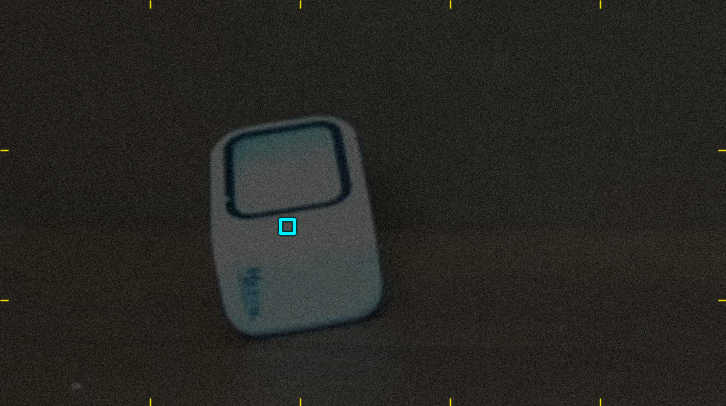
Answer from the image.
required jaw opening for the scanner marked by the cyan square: 9 centimetres
